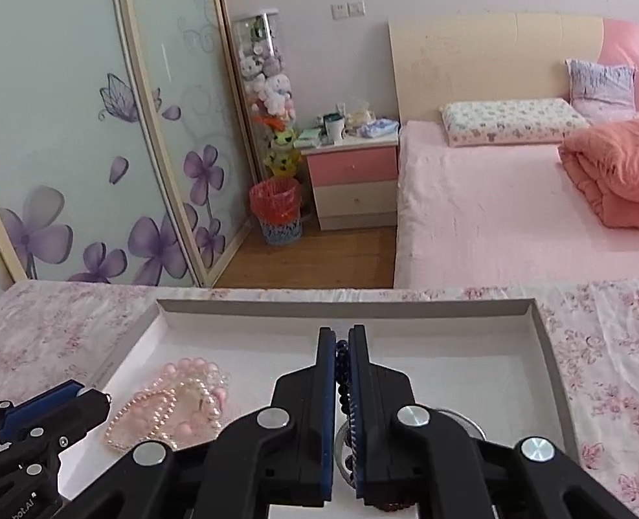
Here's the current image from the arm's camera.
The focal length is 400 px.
how far is the spot at pixel (125,219) from the spot at pixel (410,143) in real life
(in m)
=> roughly 1.24m
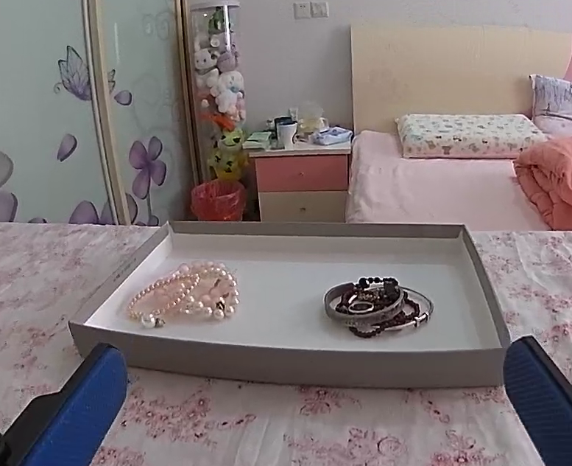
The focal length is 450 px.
how far is the spot at pixel (532,215) from the spot at pixel (341,304) in real life
(in m)
=> roughly 1.13m
